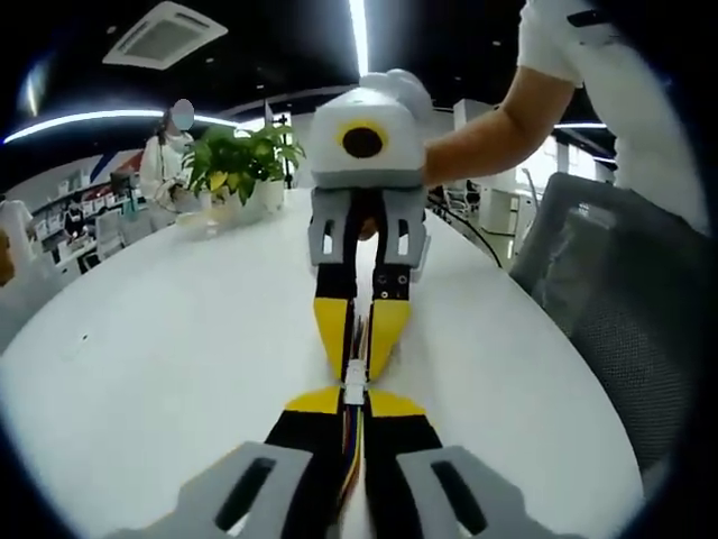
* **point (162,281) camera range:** 0.311 metres
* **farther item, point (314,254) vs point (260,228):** point (260,228)
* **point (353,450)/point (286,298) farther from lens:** point (286,298)
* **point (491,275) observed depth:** 0.289 metres
